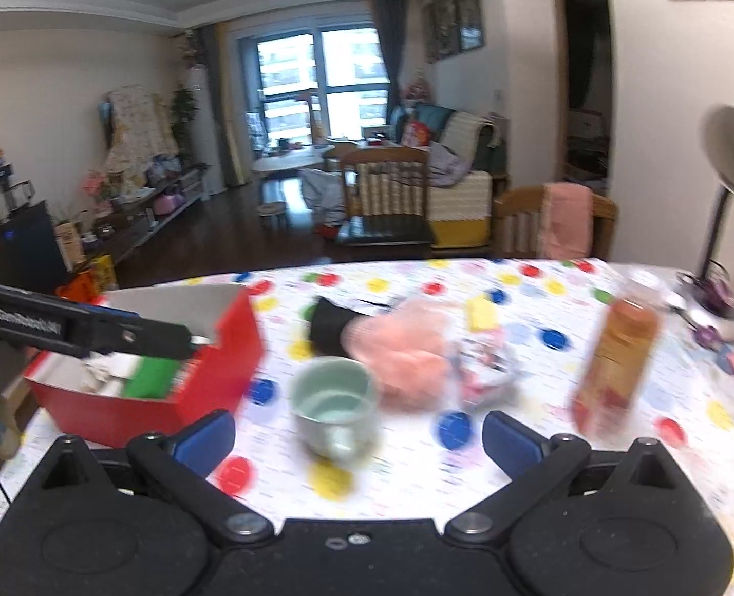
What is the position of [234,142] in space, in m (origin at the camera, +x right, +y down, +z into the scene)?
(-1.658, -1.994, 4.384)

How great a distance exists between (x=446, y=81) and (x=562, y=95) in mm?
1628

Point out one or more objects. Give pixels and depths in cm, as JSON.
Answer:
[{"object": "cup", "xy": [333, 406], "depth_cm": 39.1}, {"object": "yellow block", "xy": [482, 311], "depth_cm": 52.2}, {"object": "red cardboard box", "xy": [164, 406], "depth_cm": 29.2}, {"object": "puff", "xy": [405, 354], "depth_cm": 37.9}]

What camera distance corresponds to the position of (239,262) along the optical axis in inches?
102.55

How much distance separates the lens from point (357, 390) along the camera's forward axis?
0.38 m

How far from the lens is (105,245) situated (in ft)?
7.74

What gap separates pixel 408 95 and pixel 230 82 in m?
2.19

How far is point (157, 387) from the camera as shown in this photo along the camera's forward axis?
36.5cm

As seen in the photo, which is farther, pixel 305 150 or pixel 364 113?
pixel 364 113

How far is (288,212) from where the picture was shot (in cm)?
340.5

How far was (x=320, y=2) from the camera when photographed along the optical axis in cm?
352.0

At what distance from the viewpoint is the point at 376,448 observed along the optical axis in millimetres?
364

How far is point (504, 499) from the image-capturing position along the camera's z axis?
0.07 m

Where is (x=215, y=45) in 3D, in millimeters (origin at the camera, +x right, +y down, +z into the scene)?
(-1798, -3106, 3663)

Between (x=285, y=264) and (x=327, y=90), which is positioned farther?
(x=327, y=90)

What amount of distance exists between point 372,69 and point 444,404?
484.7 centimetres

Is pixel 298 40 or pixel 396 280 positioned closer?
pixel 396 280

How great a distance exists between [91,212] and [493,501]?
3.41 metres
